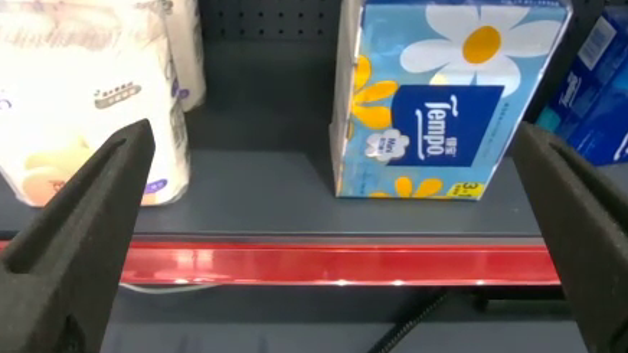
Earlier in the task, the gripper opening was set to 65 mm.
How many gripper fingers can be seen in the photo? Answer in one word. Two
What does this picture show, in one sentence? It shows a robot gripper's view of a store-style shelf holding a flowered Tempo pack, white wrapped packs and a dark blue pack.
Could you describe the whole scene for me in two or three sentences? Paper goods stand on a dark grey shelf with a shiny red strip along its front edge. A light blue Tempo pack with flowers is right of centre, with white plastic-wrapped packs on the left and a darker blue pack at the right edge. Two dark gripper fingers reach in from the left and right sides.
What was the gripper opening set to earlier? The gripper opening was set to 65 mm.
Which sits further from the lens, the spot at pixel 52,41 or the spot at pixel 363,310? the spot at pixel 363,310
Judging from the image, how far is the white roll packs at 52,95 from the blue flowered tissue pack at 448,65? about 26.9 cm
What's the camera depth reading for the white roll packs at 52,95? about 31.3 cm
